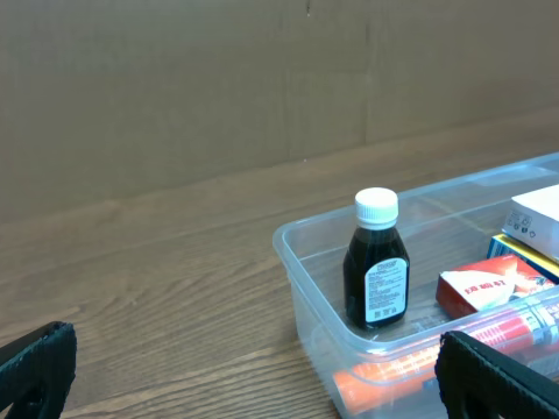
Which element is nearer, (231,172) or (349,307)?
(349,307)

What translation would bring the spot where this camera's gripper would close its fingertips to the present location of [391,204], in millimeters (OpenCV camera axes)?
(86, -38, 177)

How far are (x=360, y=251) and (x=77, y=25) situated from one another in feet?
1.478

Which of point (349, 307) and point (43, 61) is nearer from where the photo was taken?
point (349, 307)

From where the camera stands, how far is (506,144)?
2.073ft

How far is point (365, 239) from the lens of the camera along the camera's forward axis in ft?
0.920

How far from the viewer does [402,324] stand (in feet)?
1.048

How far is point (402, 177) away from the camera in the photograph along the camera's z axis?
0.560m

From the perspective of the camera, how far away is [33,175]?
20.71 inches

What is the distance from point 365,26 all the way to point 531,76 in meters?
0.374

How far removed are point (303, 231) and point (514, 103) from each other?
676mm

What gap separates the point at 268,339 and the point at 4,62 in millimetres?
471

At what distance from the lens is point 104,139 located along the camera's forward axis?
21.11 inches

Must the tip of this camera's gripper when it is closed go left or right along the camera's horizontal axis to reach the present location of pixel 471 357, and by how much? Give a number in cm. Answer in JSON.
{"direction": "right", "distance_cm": 4.8}

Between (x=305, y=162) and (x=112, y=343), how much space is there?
1.385 feet

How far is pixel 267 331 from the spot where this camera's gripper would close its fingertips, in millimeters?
240

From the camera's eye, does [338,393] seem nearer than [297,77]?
Yes

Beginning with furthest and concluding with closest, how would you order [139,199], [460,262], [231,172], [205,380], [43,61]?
[231,172], [139,199], [43,61], [460,262], [205,380]

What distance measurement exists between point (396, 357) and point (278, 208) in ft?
1.108

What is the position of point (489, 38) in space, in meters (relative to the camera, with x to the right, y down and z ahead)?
(0.361, -0.294, 0.672)

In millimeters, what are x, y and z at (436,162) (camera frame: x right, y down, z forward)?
(240, -73, 598)

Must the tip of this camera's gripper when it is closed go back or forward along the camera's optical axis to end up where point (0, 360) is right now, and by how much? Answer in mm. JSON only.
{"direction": "back", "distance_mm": 28}

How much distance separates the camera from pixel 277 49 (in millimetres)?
561

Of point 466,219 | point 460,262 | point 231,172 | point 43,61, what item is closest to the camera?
point 466,219

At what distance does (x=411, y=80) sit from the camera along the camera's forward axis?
0.660 m

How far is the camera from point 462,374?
8.6cm

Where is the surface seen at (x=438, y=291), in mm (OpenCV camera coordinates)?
(135, 70, 330)
